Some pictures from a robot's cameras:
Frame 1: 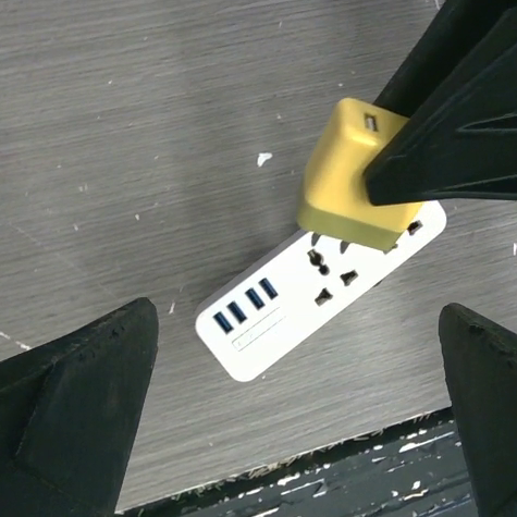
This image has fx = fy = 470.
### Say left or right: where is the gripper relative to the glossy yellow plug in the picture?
left

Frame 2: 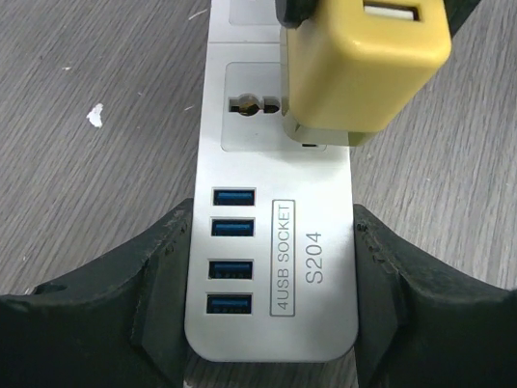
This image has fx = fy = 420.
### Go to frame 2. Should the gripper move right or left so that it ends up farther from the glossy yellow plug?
left

